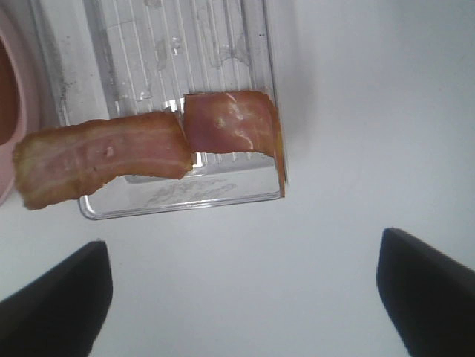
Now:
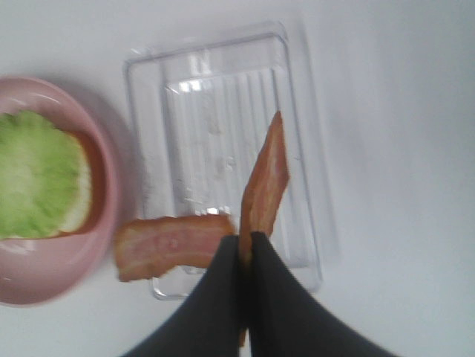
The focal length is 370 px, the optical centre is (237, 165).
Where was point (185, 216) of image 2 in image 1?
[120, 118]
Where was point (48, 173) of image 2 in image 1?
out of view
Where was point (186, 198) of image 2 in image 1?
[122, 94]
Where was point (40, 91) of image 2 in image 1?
out of view
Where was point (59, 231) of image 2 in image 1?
out of view
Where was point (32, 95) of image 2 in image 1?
out of view
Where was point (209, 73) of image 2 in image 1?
out of view
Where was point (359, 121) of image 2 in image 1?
out of view
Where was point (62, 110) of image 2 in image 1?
out of view
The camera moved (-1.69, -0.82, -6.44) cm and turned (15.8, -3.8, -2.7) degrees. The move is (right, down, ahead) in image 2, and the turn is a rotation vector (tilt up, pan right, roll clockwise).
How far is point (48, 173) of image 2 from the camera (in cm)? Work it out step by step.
Same point in image 1: out of view, so can't triangulate
Estimated depth ≈ 32.5 cm
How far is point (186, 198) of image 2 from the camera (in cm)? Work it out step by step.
Same point in image 1: (122, 94)
Lens distortion: small
With the camera's turn undone = (122, 94) rotated by (-15.8, 3.8, 2.7) degrees = (151, 193)
Parallax in x = 151 − 186 = -35 px
Pixels from centre = 151 − 237 = -86 px
Depth = (focal length × move right − pixels from centre × move ahead) / parallax = (370 × (-1.69) − (-86) × (-6.44)) / (-35) = (-625.3 − 553.84) / (-35) = -1179.14 / (-35) = 33.7 cm
